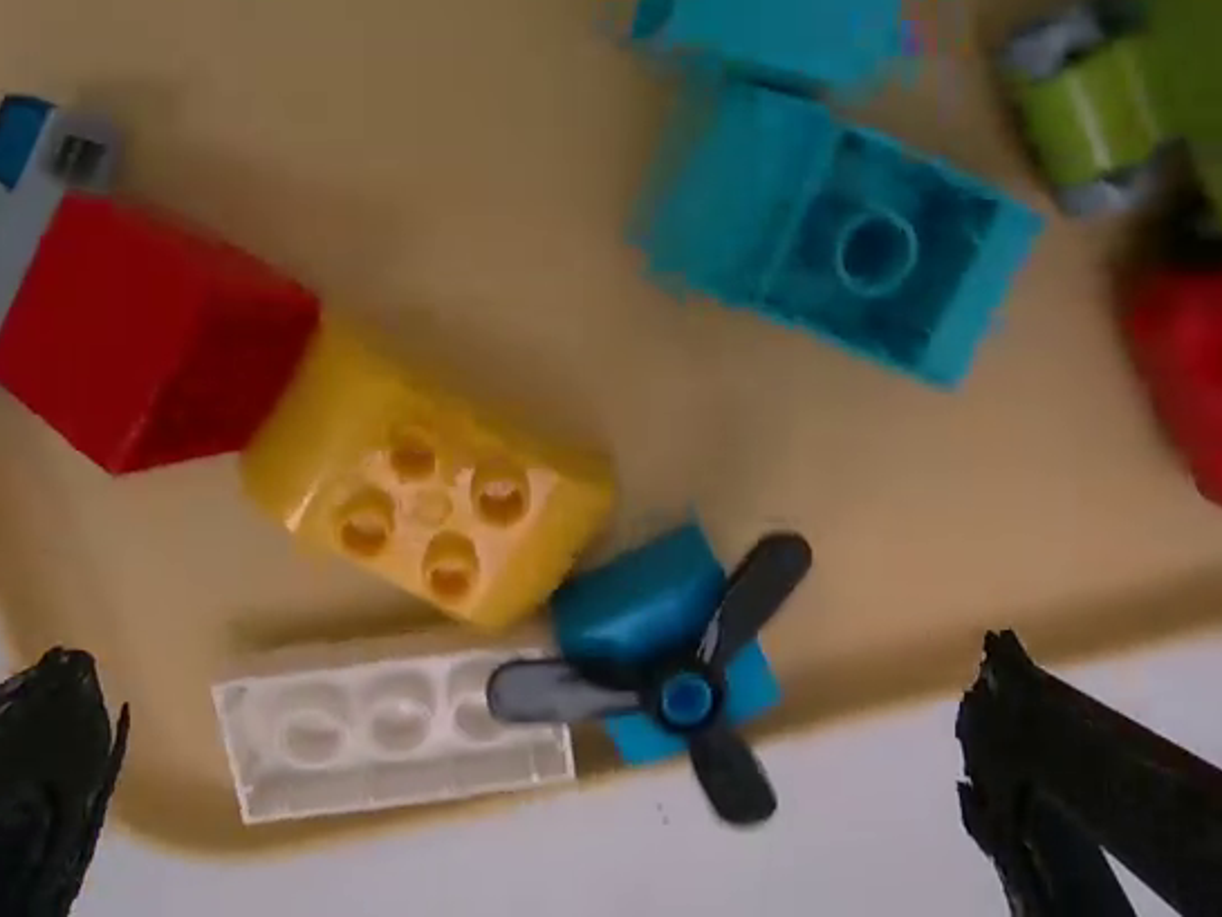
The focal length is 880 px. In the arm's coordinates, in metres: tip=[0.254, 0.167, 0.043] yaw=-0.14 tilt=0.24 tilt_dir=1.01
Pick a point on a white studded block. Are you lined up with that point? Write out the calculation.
White studded block: at (384, 736)
Going straight down, the gripper lands at: (497, 516)
Error right in the picture ≈ -0.022 m
Error up in the picture ≈ -0.051 m
Picture right, in the arm's axes = (cos(yaw), sin(yaw)) = (cos(-0.14), sin(-0.14)) = (0.990, -0.140)
Picture up, in the arm's axes = (-sin(yaw), cos(yaw)) = (0.140, 0.990)
Move = error right × picture right + error up × picture up = -0.022 × (0.990, -0.140) + (-0.051) × (0.140, 0.990) = (-0.029, -0.047) m
Goal = tip + move = (0.254, 0.167) + (-0.029, -0.047) = (0.225, 0.120) m
Distance to move = √((-0.029)² + (-0.047)²) = 0.055 m
Lined up (within 0.02 m)? 0.055 ≥ 0.02, so no
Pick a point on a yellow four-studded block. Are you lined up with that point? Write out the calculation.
Yellow four-studded block: at (429, 492)
Going straight down, the gripper lands at: (497, 516)
Error right in the picture ≈ -0.011 m
Error up in the picture ≈ 0.005 m
Picture right, in the arm's axes = (cos(yaw), sin(yaw)) = (cos(-0.14), sin(-0.14)) = (0.990, -0.140)
Picture up, in the arm's axes = (-sin(yaw), cos(yaw)) = (0.140, 0.990)
Move = error right × picture right + error up × picture up = -0.011 × (0.990, -0.140) + 0.005 × (0.140, 0.990) = (-0.010, 0.006) m
Goal = tip + move = (0.254, 0.167) + (-0.010, 0.006) = (0.244, 0.173) m
Distance to move = √((-0.010)² + 0.006²) = 0.012 m
Lined up (within 0.02 m)? 0.012 < 0.02, so yes
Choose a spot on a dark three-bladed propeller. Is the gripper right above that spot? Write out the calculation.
Dark three-bladed propeller: at (684, 693)
Going straight down, the gripper lands at: (497, 516)
Error right in the picture ≈ 0.032 m
Error up in the picture ≈ -0.033 m
Picture right, in the arm's axes = (cos(yaw), sin(yaw)) = (cos(-0.14), sin(-0.14)) = (0.990, -0.140)
Picture up, in the arm's axes = (-sin(yaw), cos(yaw)) = (0.140, 0.990)
Move = error right × picture right + error up × picture up = 0.032 × (0.990, -0.140) + (-0.033) × (0.140, 0.990) = (0.027, -0.037) m
Goal = tip + move = (0.254, 0.167) + (0.027, -0.037) = (0.281, 0.130) m
Distance to move = √(0.027² + (-0.037)²) = 0.046 m
Lined up (within 0.02 m)? 0.046 ≥ 0.02, so no
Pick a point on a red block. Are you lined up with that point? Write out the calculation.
Red block: at (151, 337)
Going straight down, the gripper lands at: (497, 516)
Error right in the picture ≈ -0.050 m
Error up in the picture ≈ 0.033 m
Picture right, in the arm's axes = (cos(yaw), sin(yaw)) = (cos(-0.14), sin(-0.14)) = (0.990, -0.140)
Picture up, in the arm's axes = (-sin(yaw), cos(yaw)) = (0.140, 0.990)
Move = error right × picture right + error up × picture up = -0.050 × (0.990, -0.140) + 0.033 × (0.140, 0.990) = (-0.045, 0.040) m
Goal = tip + move = (0.254, 0.167) + (-0.045, 0.040) = (0.209, 0.207) m
Distance to move = √((-0.045)² + 0.040²) = 0.060 m
Lined up (within 0.02 m)? 0.060 ≥ 0.02, so no
